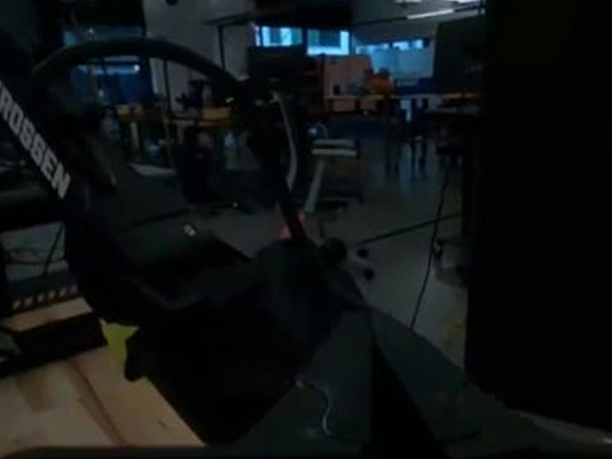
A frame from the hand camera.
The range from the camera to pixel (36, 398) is 54.6 cm.
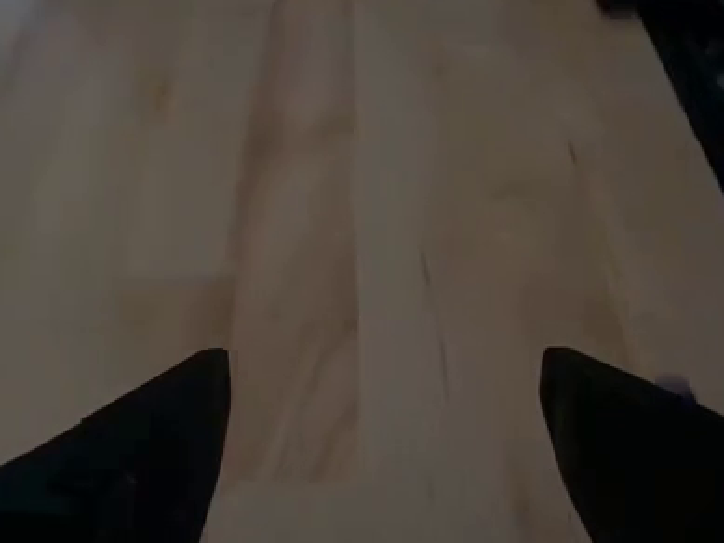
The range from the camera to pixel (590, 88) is 29.2 cm.
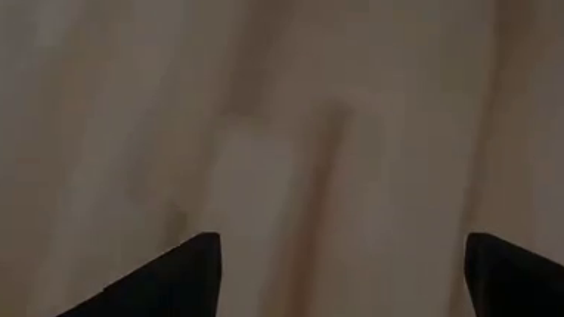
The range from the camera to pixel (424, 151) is 25.3 cm.
